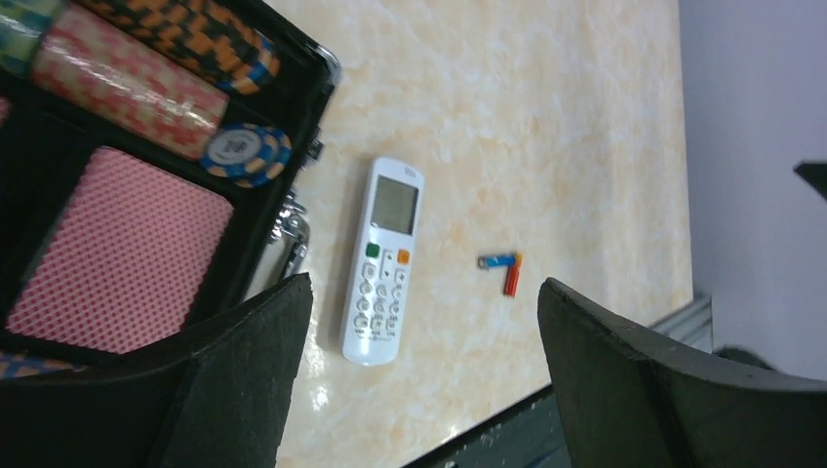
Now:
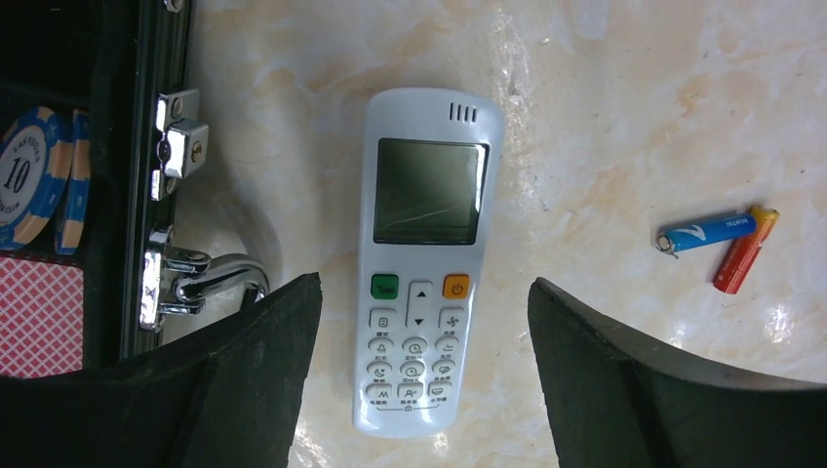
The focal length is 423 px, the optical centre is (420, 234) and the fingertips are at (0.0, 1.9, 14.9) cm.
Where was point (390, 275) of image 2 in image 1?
[376, 244]
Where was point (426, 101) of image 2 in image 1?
[396, 164]
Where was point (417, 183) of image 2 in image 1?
[391, 201]
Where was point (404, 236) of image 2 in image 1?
[383, 225]
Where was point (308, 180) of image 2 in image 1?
[331, 198]
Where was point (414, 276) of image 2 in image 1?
[386, 247]
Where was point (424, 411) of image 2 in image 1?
[382, 342]
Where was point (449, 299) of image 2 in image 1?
[400, 264]
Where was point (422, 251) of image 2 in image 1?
[391, 234]
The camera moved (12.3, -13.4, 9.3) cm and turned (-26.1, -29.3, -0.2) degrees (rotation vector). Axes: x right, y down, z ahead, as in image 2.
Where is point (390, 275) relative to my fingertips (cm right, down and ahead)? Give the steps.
Match in image 1: (376, 244)
Lens distortion: small
With the camera's turn undone = (376, 244) rotated by (26.1, 29.3, 0.2) degrees = (615, 26)
Shift in y = 26 - 275 = -249 px
Pixels from centre = 26 - 234 = -208 px
Depth = (focal length · move down - pixels from centre · move ahead) / shift = (423 · (-13.4) - (-208) · 9.3) / (-249) = (-5668.2 - (-1934.4)) / (-249) = -3733.8 / (-249) = 15.0 cm
Right of the camera = (x - centre x) · depth / focal length = (390 - 420) · 15.0 / 423 = -1.1 cm
Down from the camera = (y - centre y) · depth / focal length = (275 - 234) · 15.0 / 423 = 1.5 cm
Offset = (right, down, depth) - fingertips = (-1.1, 1.5, 15.0) - (0.0, 1.9, 14.9) = (-1.1, -0.4, 0.1) cm
If I closed now, would that point be between the fingertips? yes
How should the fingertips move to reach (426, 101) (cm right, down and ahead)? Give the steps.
Match in image 1: (396, 164)
Lens distortion: small
With the camera's turn undone = (396, 164) rotated by (26.1, 29.3, 0.2) degrees = (654, -99)
Shift in x = 654 - 426 = 228 px
Pixels from centre = 654 - 420 = 234 px
Depth = (focal length · move right - pixels from centre · move ahead) / shift = (423 · 12.3 - 234 · 9.3) / 228 = (5202.9 - 2176.2) / 228 = 3026.7 / 228 = 13.3 cm
Right of the camera = (x - centre x) · depth / focal length = (426 - 420) · 13.3 / 423 = 0.2 cm
Down from the camera = (y - centre y) · depth / focal length = (101 - 234) · 13.3 / 423 = -4.2 cm
Offset = (right, down, depth) - fingertips = (0.2, -4.2, 13.3) - (0.0, 1.9, 14.9) = (0.2, -6.1, -1.6) cm
If I closed now, would that point be between the fingertips? no
